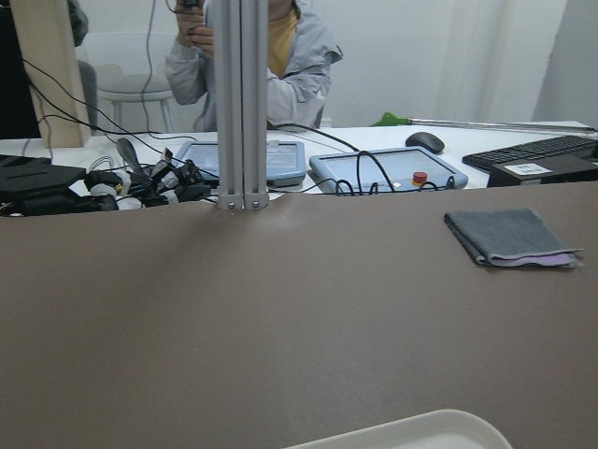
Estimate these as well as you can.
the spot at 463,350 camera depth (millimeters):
399
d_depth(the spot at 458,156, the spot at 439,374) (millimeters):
633
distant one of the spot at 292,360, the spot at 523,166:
spot at 523,166
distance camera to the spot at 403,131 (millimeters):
1126
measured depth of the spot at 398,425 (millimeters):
321
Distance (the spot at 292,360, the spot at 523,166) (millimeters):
651
